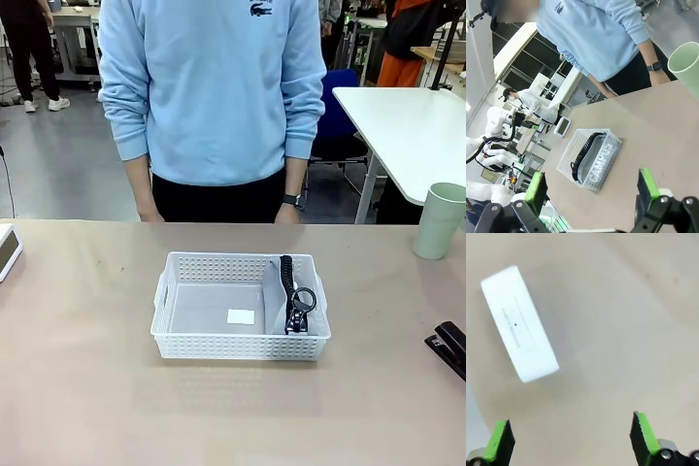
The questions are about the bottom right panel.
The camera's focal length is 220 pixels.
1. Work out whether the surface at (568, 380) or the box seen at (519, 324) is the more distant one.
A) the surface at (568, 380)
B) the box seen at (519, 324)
A) the surface at (568, 380)
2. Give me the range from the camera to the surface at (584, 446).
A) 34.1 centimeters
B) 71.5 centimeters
A) 34.1 centimeters
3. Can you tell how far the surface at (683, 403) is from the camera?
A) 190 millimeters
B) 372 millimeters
B) 372 millimeters
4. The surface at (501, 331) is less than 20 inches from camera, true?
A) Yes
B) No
A) Yes
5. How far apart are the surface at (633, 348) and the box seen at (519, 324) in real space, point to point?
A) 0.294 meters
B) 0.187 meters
B) 0.187 meters
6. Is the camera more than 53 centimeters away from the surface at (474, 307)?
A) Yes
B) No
B) No
